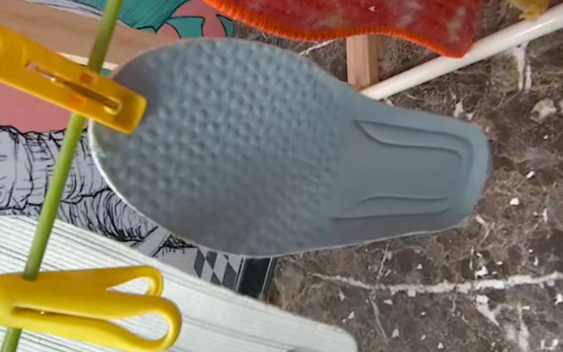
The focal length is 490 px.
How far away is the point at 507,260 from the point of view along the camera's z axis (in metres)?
0.324

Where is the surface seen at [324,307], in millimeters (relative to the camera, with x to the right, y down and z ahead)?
(43, 115, 484)

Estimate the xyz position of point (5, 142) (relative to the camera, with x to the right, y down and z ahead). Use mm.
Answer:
(-340, -43, 628)

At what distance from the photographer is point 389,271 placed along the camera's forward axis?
415mm

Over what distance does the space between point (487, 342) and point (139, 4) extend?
0.599 meters

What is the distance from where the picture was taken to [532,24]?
0.949 ft

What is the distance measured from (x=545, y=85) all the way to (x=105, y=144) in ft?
0.917

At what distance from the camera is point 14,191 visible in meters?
0.638

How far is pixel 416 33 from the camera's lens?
0.247 metres

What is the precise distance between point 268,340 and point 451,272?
0.489ft

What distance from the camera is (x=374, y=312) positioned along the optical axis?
42.6cm

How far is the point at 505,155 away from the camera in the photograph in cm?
32.8

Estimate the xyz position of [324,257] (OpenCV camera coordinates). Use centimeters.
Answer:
(4.4, 7.2, 48.9)

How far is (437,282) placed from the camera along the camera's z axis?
1.219 feet

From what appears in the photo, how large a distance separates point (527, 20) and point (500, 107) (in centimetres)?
6.1

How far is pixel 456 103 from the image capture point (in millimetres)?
364
